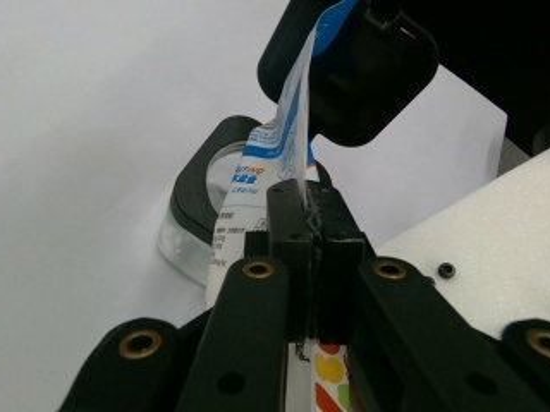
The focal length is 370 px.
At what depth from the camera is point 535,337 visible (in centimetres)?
6.1

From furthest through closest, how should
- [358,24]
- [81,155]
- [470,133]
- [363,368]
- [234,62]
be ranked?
1. [470,133]
2. [234,62]
3. [81,155]
4. [358,24]
5. [363,368]

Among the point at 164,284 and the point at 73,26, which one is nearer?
the point at 164,284

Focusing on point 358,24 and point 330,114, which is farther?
point 330,114

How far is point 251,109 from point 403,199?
0.159m

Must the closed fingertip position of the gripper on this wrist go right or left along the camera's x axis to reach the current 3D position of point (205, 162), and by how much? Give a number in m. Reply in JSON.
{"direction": "left", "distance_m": 0.041}

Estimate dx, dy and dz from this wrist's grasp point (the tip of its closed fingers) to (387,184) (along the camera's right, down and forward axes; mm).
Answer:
(96, -22, 233)

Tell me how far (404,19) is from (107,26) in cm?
24.6

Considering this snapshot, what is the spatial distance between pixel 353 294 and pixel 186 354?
0.038 meters

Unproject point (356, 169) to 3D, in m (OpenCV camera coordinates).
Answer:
(0.073, -0.033, 0.338)

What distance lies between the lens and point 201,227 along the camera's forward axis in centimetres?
17.4

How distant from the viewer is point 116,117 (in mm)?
270

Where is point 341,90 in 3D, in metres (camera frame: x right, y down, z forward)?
(0.033, -0.058, 0.189)

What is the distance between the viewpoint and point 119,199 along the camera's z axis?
24.5 centimetres

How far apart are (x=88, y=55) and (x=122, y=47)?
2.9 cm

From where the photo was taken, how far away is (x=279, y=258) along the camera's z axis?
8.2 centimetres

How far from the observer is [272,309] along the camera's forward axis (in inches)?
2.49

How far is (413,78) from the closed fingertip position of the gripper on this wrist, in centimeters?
10.4

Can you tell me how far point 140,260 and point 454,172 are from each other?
1.042 ft

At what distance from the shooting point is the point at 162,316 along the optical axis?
0.742 feet

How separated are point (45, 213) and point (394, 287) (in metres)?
0.225

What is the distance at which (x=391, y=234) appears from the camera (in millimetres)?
321

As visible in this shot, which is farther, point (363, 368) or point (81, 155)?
point (81, 155)

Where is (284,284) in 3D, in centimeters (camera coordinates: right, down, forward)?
(0.2, 1.5, 7.1)

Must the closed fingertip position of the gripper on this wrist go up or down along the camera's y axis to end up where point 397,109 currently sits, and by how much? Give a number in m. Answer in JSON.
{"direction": "up", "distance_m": 0.050}

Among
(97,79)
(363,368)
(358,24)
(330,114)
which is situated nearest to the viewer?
(363,368)

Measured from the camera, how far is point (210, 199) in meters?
0.180
